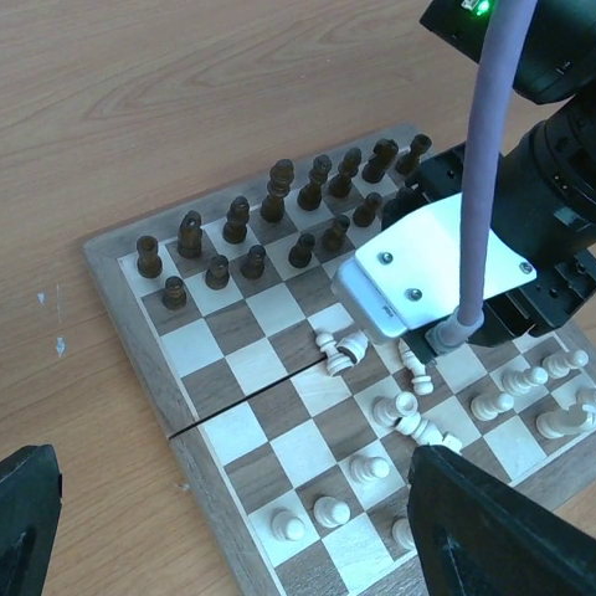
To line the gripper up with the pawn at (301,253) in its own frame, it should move 4.4 cm right and 3.7 cm down.
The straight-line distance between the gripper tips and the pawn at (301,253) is 24.3 cm.
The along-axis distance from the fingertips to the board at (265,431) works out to 15.8 cm.
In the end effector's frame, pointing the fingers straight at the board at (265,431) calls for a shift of 1.8 cm right and 12.1 cm down.
